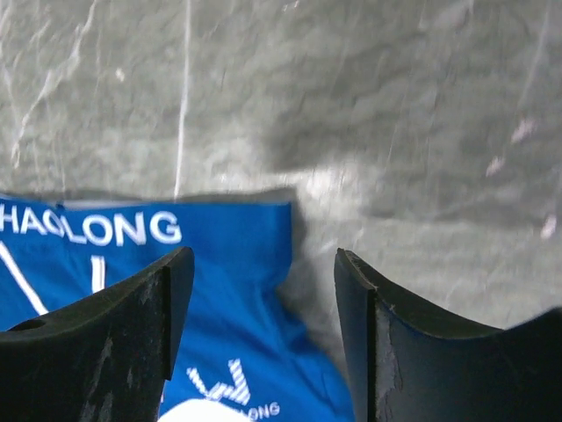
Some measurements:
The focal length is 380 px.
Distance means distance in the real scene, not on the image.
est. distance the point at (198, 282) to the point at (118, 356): 126 mm.
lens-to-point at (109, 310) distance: 86 mm.
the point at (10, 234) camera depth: 247 mm.
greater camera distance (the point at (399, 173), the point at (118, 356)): The point at (399, 173).
